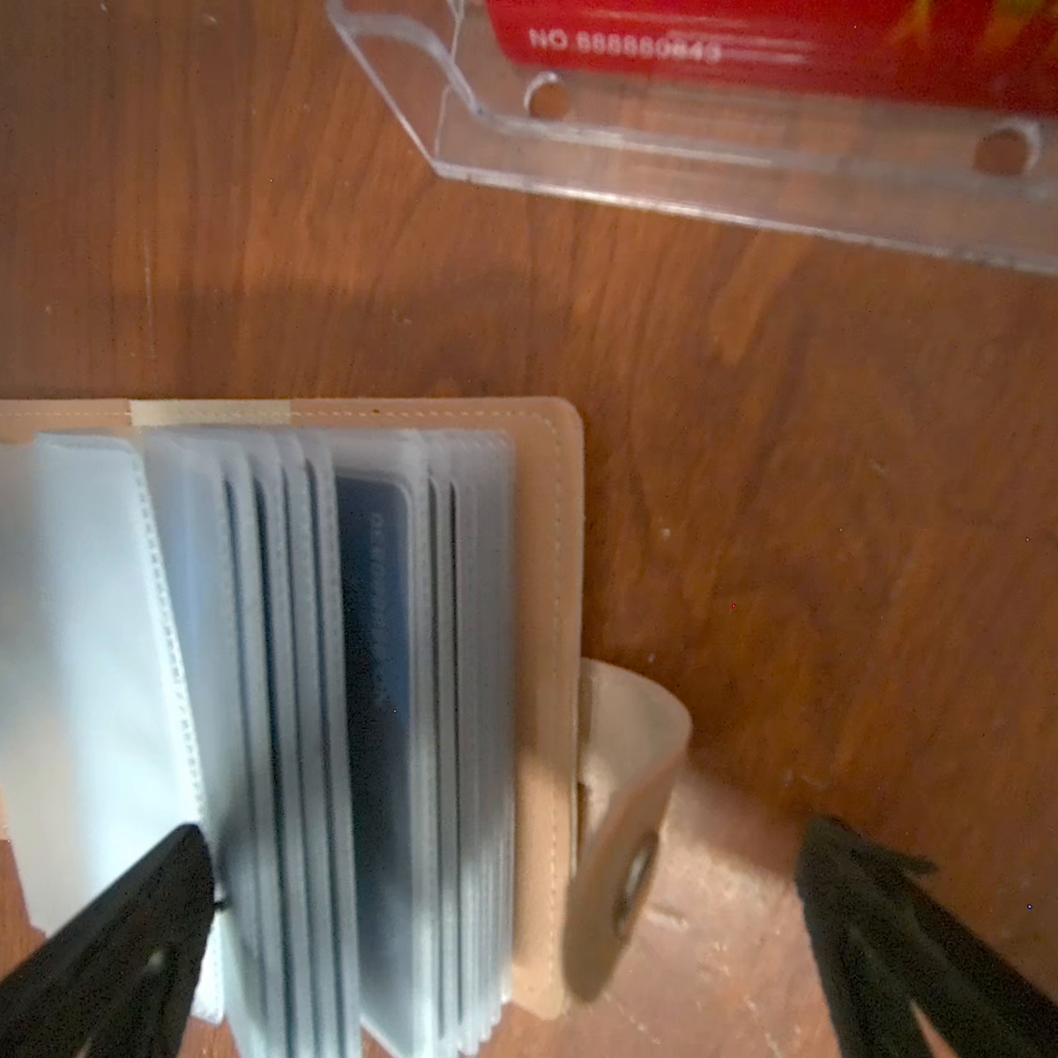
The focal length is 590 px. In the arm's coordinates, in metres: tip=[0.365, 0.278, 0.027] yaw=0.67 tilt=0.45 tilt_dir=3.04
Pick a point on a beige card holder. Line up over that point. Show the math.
Beige card holder: pixel (582, 711)
Going straight down, the gripper lands at: (543, 798)
Offset right in the picture ≈ 0.008 m
Offset up in the picture ≈ 0.020 m
Picture right, in the arm's axes = (cos(yaw), sin(yaw)) = (cos(0.67), sin(0.67)) = (0.784, 0.621)
Picture up, in the arm's axes = (-sin(yaw), cos(yaw)) = (-0.621, 0.784)
Move = offset right × picture right + offset up × picture up = 0.008 × (0.784, 0.621) + 0.020 × (-0.621, 0.784) = (-0.006, 0.021) m
Target = tip + move = (0.365, 0.278) + (-0.006, 0.021) = (0.359, 0.299) m
Length of the move = √((-0.006)² + 0.021²) = 0.022 m
Already lined up (within 0.02 m)? 0.022 ≥ 0.02, so no
